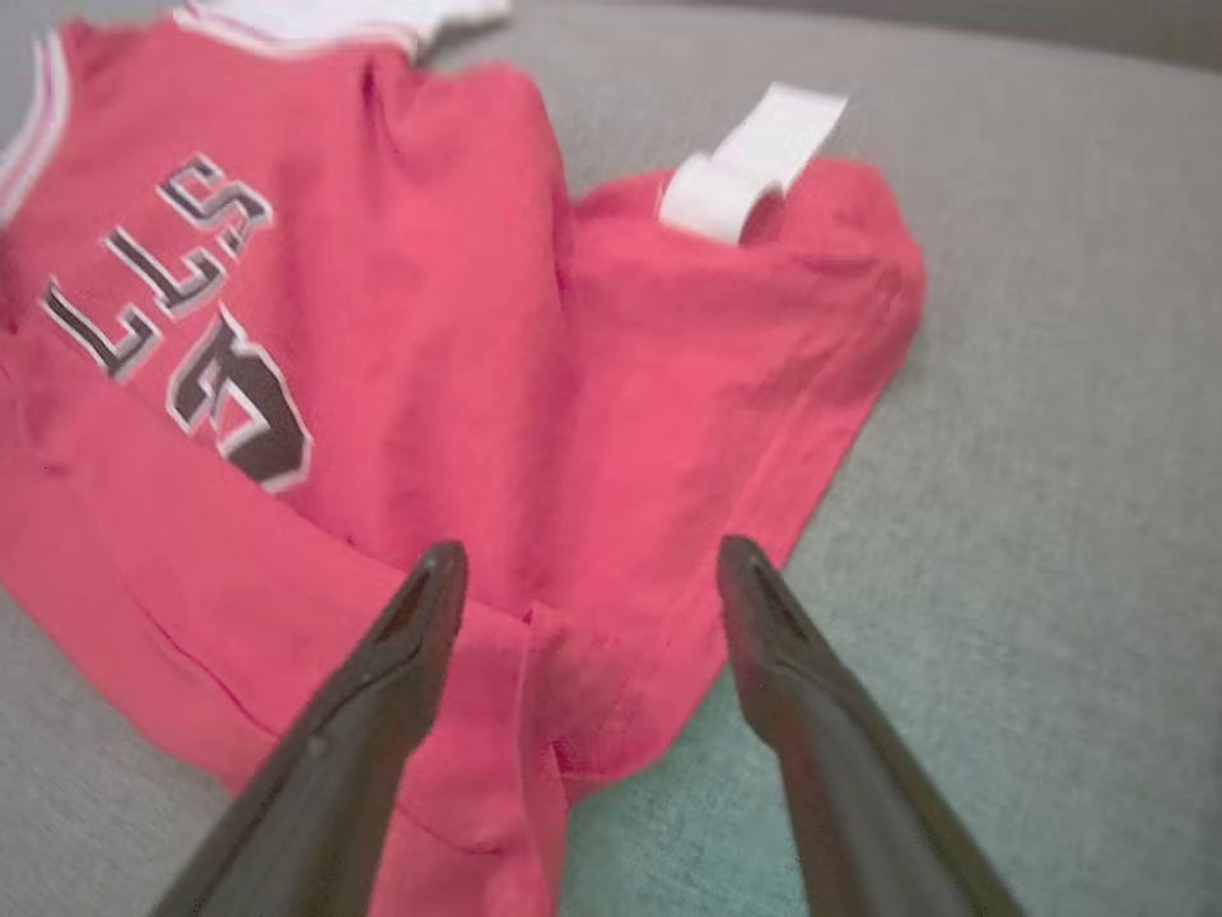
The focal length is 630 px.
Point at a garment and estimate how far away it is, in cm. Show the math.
Location: (255, 345)
Edges: (91, 680), (516, 73)
Size in pixels = √((516 − 91)² + (680 − 73)²) = 741 px
True size ≈ 21.3 cm
Depth = focal length × true size ÷ size in pixels = 630 × 21.3 ÷ 741 = 18.1 cm
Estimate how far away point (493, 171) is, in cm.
18.0
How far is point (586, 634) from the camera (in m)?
0.135
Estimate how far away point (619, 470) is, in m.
0.165
